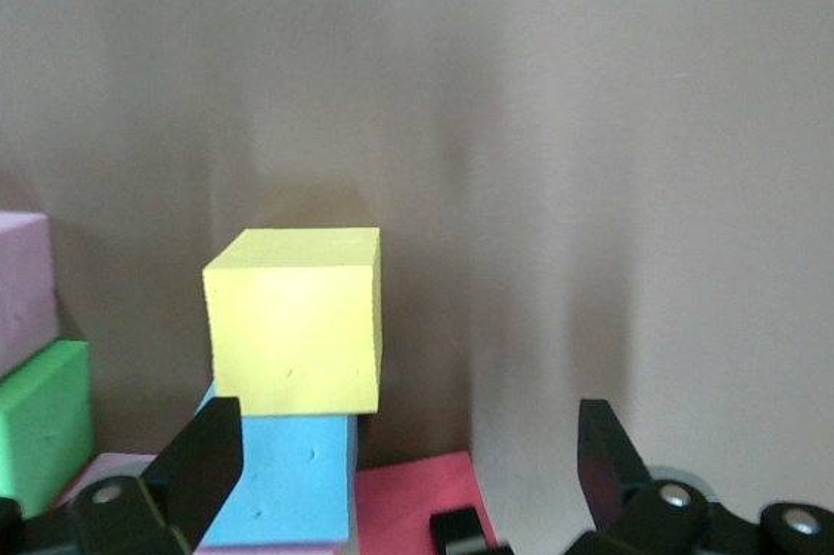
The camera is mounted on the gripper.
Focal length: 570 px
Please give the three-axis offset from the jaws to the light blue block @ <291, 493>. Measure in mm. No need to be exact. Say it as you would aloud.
Fifty millimetres to the left, fifty-two millimetres down, fifty-five millimetres forward

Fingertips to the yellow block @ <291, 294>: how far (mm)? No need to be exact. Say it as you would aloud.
Seventy millimetres

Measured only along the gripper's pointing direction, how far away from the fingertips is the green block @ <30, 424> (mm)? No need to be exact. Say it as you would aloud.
Sixty-three millimetres

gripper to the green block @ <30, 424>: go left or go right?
Left

